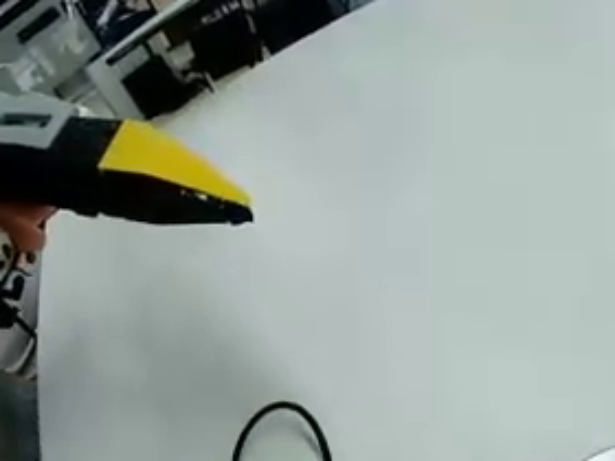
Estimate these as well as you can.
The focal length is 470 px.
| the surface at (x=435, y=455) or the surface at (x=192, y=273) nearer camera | surface at (x=435, y=455) |
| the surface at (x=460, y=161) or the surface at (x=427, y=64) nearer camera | surface at (x=460, y=161) |
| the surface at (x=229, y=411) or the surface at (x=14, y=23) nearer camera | surface at (x=229, y=411) |
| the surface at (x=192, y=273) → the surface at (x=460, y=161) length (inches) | 5.8 |
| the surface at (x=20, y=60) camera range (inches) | 160.6 |
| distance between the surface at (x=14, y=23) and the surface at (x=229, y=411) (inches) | 213.7 |
